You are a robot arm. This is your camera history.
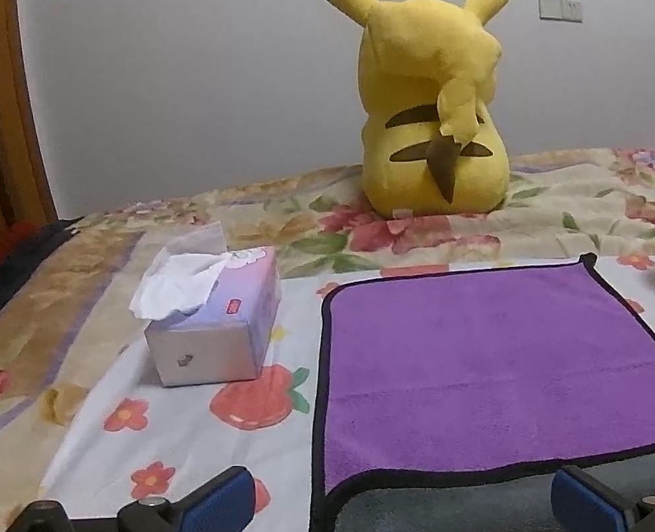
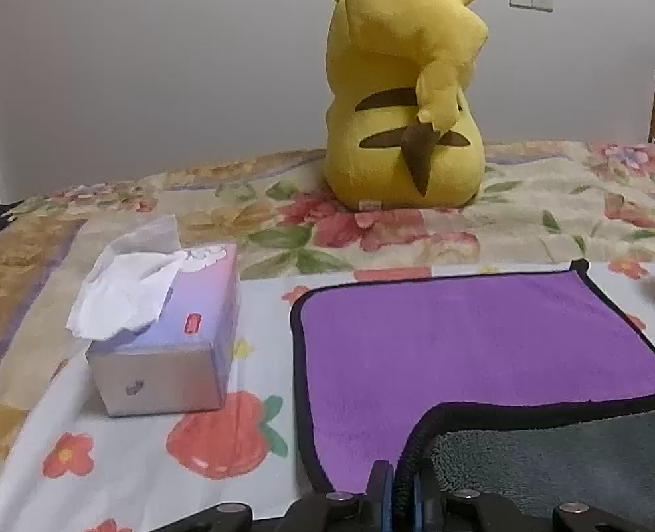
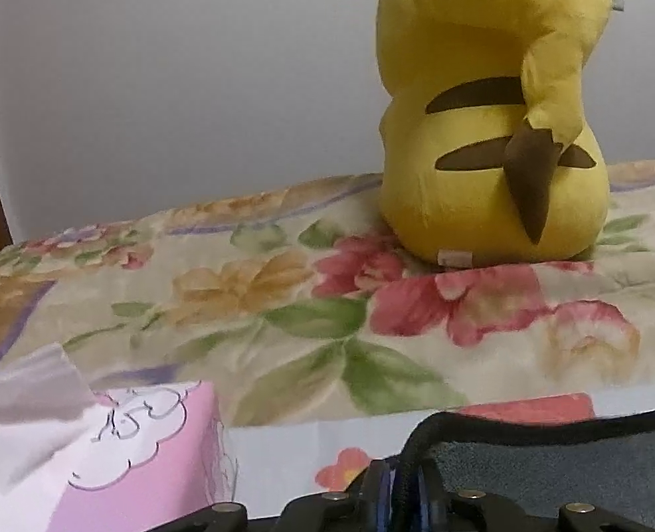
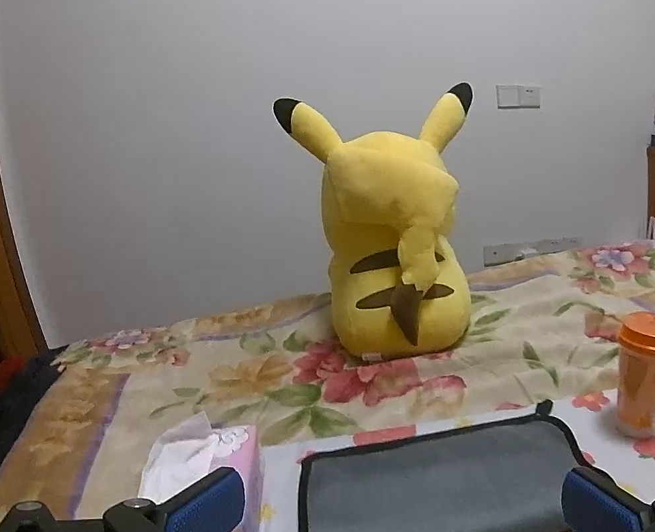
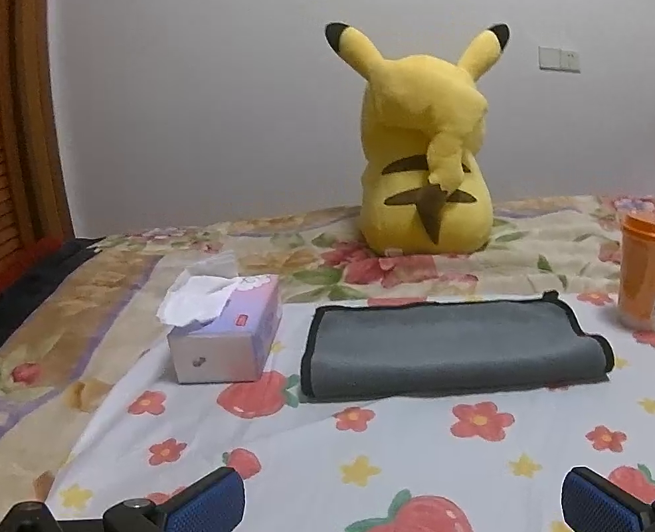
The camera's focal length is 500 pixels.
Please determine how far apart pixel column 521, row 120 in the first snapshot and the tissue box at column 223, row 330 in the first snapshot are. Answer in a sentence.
Pixel column 521, row 120 in the first snapshot and the tissue box at column 223, row 330 in the first snapshot are 159.8 centimetres apart.

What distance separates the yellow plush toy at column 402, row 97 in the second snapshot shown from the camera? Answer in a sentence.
The distance between the lens and the yellow plush toy at column 402, row 97 in the second snapshot shown is 63.8 centimetres.

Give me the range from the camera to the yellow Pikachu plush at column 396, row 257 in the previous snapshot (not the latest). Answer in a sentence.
The yellow Pikachu plush at column 396, row 257 in the previous snapshot (not the latest) lies at roughly 75.2 centimetres from the camera.

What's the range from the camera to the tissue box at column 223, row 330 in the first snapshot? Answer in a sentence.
The distance from the camera to the tissue box at column 223, row 330 in the first snapshot is 37.2 centimetres.

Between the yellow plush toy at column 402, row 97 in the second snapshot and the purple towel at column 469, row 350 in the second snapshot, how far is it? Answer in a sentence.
The purple towel at column 469, row 350 in the second snapshot and the yellow plush toy at column 402, row 97 in the second snapshot are 40.7 centimetres apart.

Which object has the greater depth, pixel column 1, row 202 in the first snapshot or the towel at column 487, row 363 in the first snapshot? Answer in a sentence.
Of pixel column 1, row 202 in the first snapshot and the towel at column 487, row 363 in the first snapshot, the one farther from the camera is pixel column 1, row 202 in the first snapshot.

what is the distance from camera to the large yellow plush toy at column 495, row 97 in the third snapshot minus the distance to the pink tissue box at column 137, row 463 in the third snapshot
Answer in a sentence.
Relative to the pink tissue box at column 137, row 463 in the third snapshot, the large yellow plush toy at column 495, row 97 in the third snapshot is further back by 24.8 centimetres.

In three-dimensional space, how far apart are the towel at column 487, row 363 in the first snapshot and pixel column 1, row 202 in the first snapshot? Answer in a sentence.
distance from the towel at column 487, row 363 in the first snapshot to pixel column 1, row 202 in the first snapshot is roughly 87.1 centimetres

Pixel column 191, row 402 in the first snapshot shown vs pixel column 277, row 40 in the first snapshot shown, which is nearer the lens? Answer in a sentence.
In the depth comparison of pixel column 191, row 402 in the first snapshot shown and pixel column 277, row 40 in the first snapshot shown, the closer one is pixel column 191, row 402 in the first snapshot shown.

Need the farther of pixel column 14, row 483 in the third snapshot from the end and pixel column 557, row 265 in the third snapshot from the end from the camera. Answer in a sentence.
As for pixel column 14, row 483 in the third snapshot from the end and pixel column 557, row 265 in the third snapshot from the end, the farther away is pixel column 557, row 265 in the third snapshot from the end.

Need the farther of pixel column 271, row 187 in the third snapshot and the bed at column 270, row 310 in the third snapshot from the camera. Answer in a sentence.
Between the bed at column 270, row 310 in the third snapshot and pixel column 271, row 187 in the third snapshot, the one that lies farther from the camera is pixel column 271, row 187 in the third snapshot.

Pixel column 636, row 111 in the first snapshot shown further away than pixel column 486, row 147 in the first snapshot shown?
Yep.

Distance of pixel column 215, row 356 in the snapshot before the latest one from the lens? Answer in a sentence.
From the look of it, pixel column 215, row 356 in the snapshot before the latest one is 89.3 centimetres from the camera.

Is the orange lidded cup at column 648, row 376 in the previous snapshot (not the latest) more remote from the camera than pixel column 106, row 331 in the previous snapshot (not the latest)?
Nope.

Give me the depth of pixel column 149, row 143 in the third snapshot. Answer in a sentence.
The range from the camera to pixel column 149, row 143 in the third snapshot is 139.2 centimetres.

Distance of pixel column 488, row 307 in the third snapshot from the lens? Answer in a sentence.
Pixel column 488, row 307 in the third snapshot is at a depth of 36.8 centimetres.

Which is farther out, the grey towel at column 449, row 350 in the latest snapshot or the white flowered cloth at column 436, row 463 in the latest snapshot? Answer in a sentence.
Comparing how far the grey towel at column 449, row 350 in the latest snapshot and the white flowered cloth at column 436, row 463 in the latest snapshot are from the camera, the farther is the grey towel.

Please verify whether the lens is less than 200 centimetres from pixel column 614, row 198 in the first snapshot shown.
Yep.

